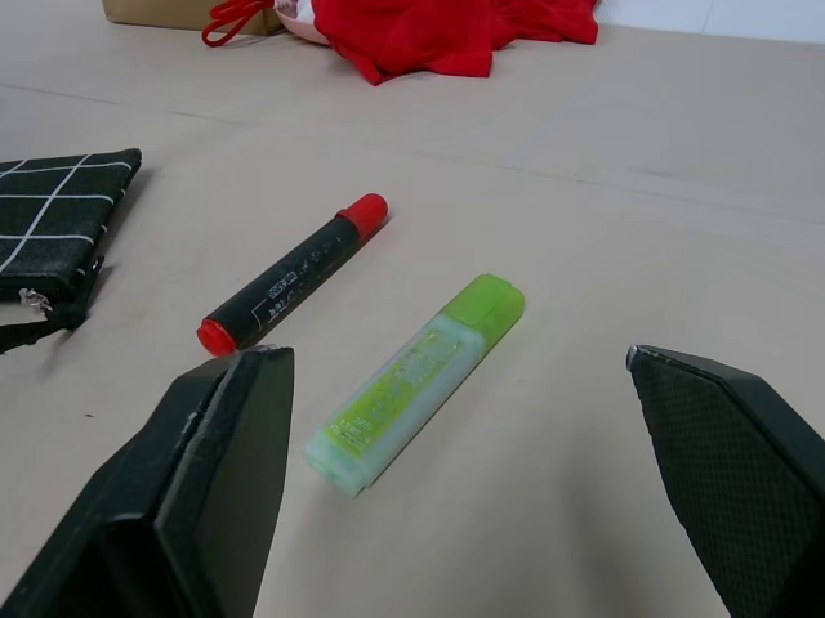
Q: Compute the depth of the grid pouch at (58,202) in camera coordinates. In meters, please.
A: Approx. 0.235 meters
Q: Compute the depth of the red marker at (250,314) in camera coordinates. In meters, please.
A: Approx. 0.185 meters
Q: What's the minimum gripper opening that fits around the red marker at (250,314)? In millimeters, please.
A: Approx. 17 millimeters
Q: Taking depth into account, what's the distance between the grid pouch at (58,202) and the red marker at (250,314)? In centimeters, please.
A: Approx. 12.8 centimeters
